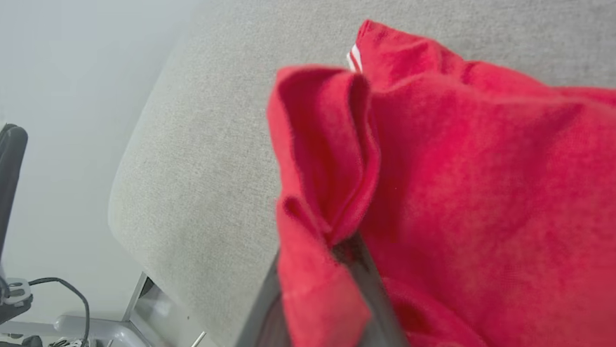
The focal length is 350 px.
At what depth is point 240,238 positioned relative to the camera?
27.4cm

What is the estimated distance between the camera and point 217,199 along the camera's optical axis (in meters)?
0.313

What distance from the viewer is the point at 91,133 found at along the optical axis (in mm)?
916

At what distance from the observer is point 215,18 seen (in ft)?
1.603

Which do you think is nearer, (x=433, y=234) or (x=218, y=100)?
(x=433, y=234)

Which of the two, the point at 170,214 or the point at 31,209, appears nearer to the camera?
the point at 170,214

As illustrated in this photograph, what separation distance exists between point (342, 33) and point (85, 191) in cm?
91.4

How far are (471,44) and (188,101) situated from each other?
13.27 inches

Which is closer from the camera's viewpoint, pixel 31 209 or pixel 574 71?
pixel 574 71

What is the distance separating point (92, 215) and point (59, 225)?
7.9cm

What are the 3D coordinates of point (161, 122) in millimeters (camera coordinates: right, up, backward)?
(-198, 68, -475)

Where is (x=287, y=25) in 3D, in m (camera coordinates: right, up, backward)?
(-0.020, 0.139, -0.336)

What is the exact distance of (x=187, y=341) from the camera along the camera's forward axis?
2.785 ft

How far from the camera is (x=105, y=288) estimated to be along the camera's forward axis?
39.27 inches

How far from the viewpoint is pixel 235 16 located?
43.7 centimetres

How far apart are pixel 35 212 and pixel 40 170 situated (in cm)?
10.7

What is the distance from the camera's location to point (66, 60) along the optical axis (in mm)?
857
